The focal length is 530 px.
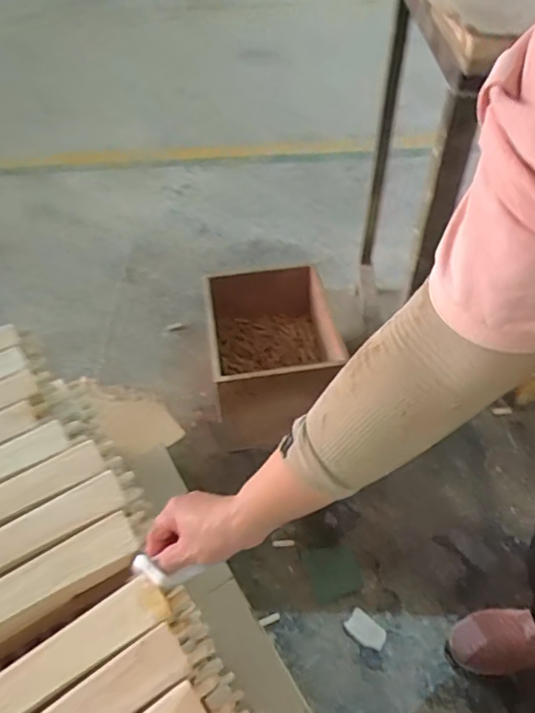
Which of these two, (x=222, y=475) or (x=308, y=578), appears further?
(x=222, y=475)

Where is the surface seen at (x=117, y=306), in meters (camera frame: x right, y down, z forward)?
(-0.433, -0.145, 1.526)

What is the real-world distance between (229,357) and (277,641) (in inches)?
23.86

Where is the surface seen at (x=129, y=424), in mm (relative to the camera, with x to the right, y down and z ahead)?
(-288, 142, 1104)

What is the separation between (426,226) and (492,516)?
641mm

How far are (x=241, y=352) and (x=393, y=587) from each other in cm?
60.2

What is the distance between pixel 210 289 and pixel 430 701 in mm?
913

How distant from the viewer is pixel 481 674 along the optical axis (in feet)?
2.841

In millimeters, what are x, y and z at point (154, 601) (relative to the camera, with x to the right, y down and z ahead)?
(-100, 216, 466)

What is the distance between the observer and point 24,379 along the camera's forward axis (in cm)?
65.2

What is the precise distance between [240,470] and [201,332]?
0.490m

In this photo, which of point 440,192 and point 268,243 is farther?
point 268,243

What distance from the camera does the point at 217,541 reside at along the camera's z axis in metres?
0.441

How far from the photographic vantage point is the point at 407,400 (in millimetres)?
329

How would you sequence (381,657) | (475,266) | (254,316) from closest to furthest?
(475,266)
(381,657)
(254,316)

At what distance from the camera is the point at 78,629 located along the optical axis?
0.455 metres

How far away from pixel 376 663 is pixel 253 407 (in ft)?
1.614

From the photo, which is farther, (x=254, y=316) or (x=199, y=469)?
(x=254, y=316)

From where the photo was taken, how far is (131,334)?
4.755 feet

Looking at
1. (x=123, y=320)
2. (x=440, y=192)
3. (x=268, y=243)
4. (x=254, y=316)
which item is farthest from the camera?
(x=268, y=243)

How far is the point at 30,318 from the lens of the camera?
5.043ft

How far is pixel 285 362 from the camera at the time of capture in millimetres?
1277

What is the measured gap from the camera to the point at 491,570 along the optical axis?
3.201 feet
